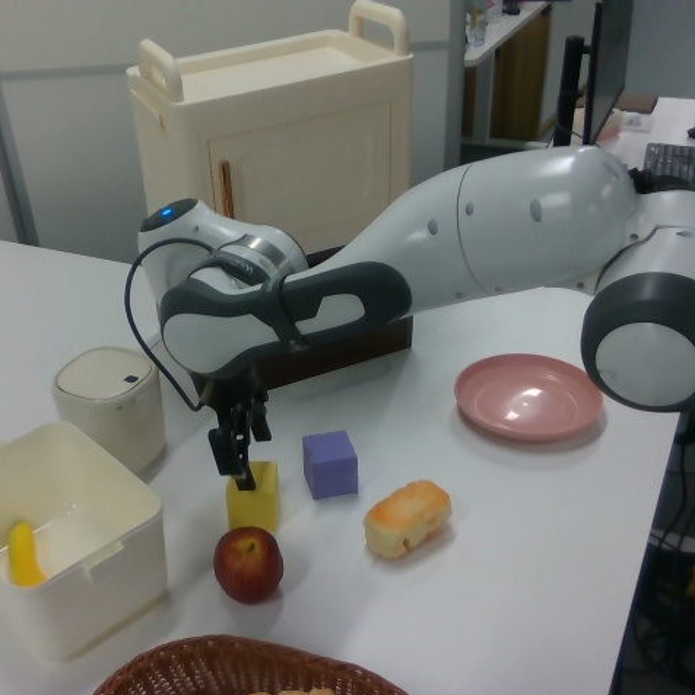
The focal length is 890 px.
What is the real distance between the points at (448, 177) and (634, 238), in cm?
14.8
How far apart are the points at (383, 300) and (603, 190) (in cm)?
18.2
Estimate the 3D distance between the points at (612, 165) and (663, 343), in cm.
14.8
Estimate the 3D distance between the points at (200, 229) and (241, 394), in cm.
20.7
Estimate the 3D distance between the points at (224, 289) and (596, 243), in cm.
31.9
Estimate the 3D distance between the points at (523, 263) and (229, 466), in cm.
45.6
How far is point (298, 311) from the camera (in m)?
0.75
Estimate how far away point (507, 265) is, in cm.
67.7
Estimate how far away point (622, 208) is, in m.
0.65
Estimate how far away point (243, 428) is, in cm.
102.6
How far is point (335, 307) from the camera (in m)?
0.74
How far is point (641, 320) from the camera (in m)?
0.59
